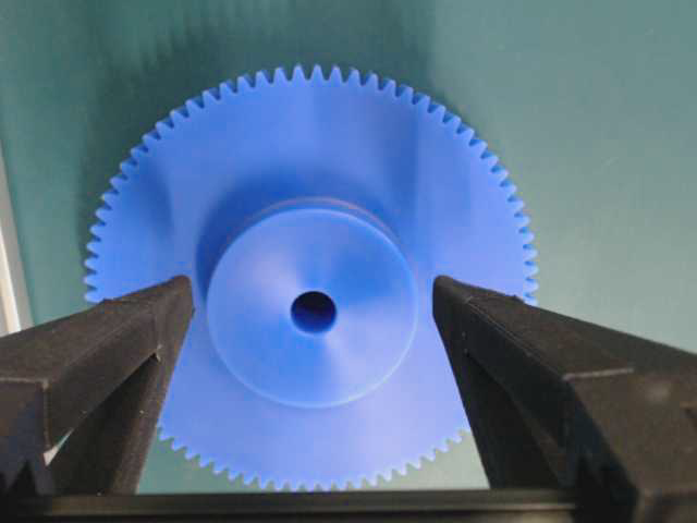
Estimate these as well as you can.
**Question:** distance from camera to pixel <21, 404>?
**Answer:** 9.3 centimetres

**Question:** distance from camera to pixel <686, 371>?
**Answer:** 9.5 centimetres

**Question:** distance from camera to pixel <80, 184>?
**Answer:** 19.5 centimetres

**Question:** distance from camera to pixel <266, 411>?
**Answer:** 19.5 centimetres

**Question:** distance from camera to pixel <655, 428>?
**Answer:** 8.6 centimetres

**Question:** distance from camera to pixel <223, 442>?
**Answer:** 19.6 centimetres

